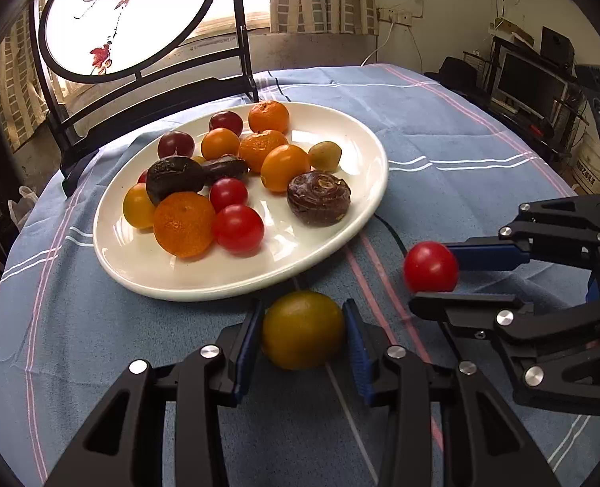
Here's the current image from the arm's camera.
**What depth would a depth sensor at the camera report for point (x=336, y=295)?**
14.1 cm

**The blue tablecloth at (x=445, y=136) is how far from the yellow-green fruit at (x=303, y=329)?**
32.3 cm

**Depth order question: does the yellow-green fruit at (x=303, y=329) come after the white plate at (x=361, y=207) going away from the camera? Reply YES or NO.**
NO

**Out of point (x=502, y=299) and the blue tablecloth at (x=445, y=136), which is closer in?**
Point (x=502, y=299)

